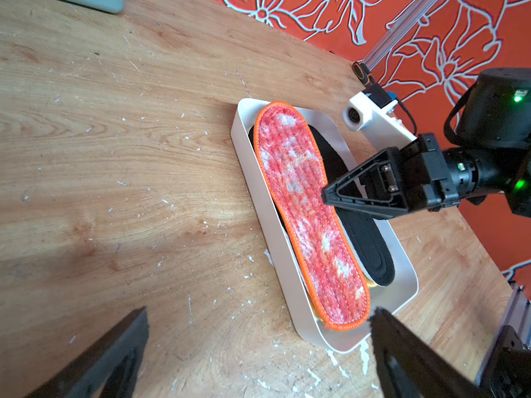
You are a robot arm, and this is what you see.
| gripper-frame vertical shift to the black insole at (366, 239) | Down: 9.7 centimetres |
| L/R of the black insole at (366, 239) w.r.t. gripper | Right |
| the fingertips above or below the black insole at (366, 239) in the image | Below |
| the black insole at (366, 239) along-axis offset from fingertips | 17.4 centimetres |
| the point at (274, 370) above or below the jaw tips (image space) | Below |
